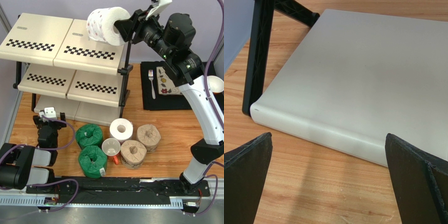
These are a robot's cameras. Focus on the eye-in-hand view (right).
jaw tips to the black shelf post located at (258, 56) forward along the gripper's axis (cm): 12.5
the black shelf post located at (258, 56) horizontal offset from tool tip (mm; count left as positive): 85
